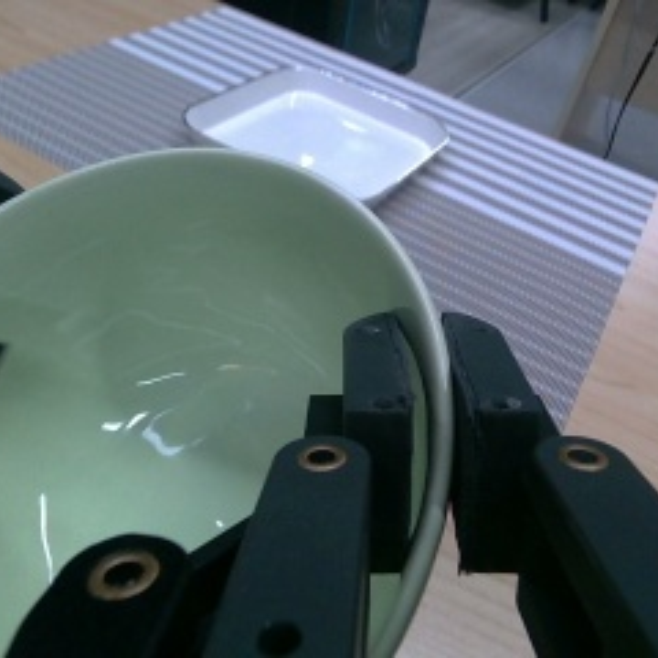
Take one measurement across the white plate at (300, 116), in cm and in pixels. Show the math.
Real size ≈ 14.8 cm
Edges: (226, 93), (418, 166)
Size in the image = sqrt((418 - 226)^2 + (166 - 93)^2) = 205 px
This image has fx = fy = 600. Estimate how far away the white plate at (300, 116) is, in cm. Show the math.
Distance = focal length * real size / size in the image = 600 * 14.8 / 205 = 43.3 cm
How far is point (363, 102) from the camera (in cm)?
47.1
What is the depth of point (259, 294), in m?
0.13
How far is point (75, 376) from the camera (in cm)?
14.0
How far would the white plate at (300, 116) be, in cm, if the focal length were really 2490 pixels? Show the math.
Distance = focal length * real size / size in the image = 2490 * 14.8 / 205 = 179.8 cm
